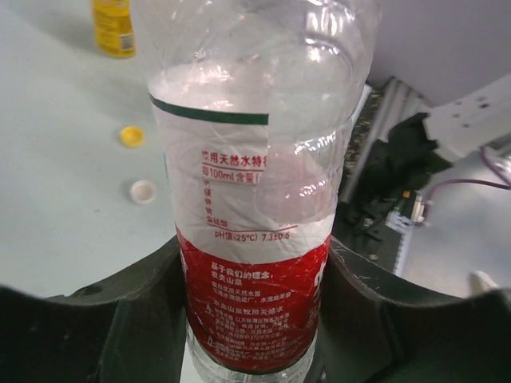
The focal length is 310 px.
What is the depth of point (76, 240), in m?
0.37
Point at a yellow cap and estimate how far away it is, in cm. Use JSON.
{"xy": [132, 135], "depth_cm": 44.3}
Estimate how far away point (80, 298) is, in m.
0.07
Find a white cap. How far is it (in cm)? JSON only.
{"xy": [142, 191], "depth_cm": 41.7}
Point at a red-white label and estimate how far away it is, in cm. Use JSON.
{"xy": [252, 313], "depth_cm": 9.1}
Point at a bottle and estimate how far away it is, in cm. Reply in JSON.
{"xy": [256, 80], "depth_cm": 6.4}
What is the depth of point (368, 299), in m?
0.07
